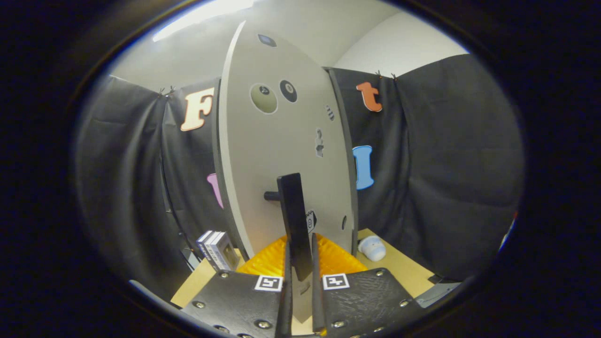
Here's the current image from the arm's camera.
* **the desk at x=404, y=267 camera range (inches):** 16
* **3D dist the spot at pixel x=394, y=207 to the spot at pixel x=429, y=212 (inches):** 10
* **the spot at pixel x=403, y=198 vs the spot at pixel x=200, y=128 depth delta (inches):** 7
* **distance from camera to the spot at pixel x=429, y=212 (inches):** 27
